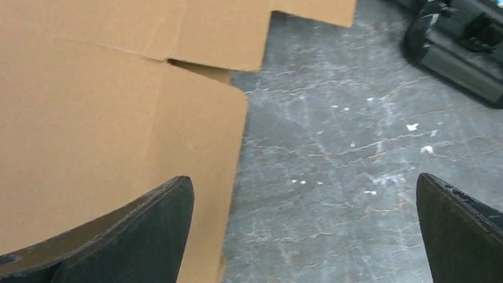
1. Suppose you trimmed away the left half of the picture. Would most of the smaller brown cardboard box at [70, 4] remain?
no
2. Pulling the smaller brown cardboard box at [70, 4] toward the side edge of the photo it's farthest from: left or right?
right
